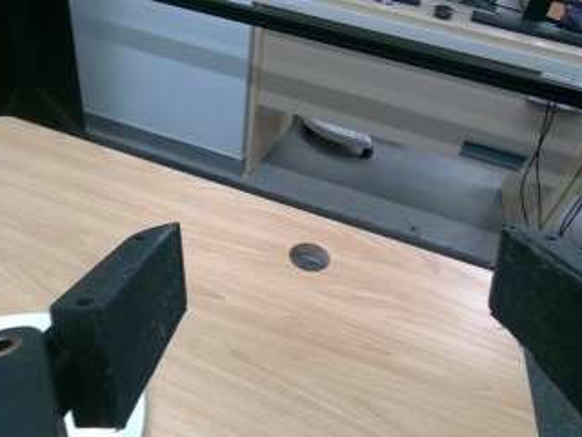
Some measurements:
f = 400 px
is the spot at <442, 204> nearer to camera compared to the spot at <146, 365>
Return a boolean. false
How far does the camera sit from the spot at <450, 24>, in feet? 3.8 feet
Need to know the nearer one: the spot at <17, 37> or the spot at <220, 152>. the spot at <17, 37>
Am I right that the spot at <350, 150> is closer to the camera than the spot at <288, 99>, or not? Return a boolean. false
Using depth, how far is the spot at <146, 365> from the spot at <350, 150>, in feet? 6.5 feet
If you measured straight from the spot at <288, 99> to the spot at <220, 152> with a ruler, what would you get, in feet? 1.3 feet
